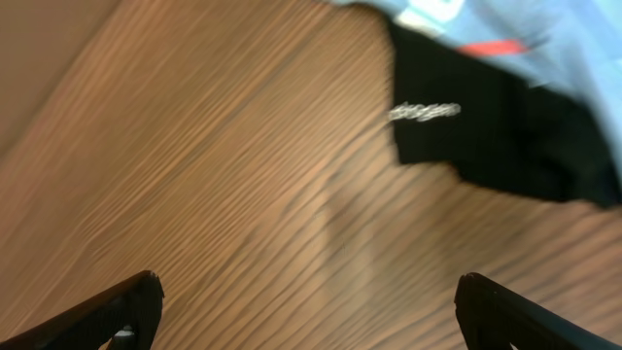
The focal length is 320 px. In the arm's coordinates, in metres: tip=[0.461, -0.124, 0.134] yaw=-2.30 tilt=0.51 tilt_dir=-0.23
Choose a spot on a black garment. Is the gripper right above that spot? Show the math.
Black garment: pixel (519, 140)
Where the gripper would land: (359, 224)
Offset right in the picture ≈ 0.099 m
Offset up in the picture ≈ 0.057 m
Picture right, in the arm's axes = (cos(yaw), sin(yaw)) = (cos(-2.30), sin(-2.30)) = (-0.666, -0.746)
Picture up, in the arm's axes = (-sin(yaw), cos(yaw)) = (0.746, -0.666)
Move = offset right × picture right + offset up × picture up = 0.099 × (-0.666, -0.746) + 0.057 × (0.746, -0.666) = (-0.023, -0.112) m
Target = tip + move = (0.461, -0.124) + (-0.023, -0.112) = (0.438, -0.236) m
Distance to move = √((-0.023)² + (-0.112)²) = 0.114 m
Lined up (within 0.02 m)? 0.114 ≥ 0.02, so no
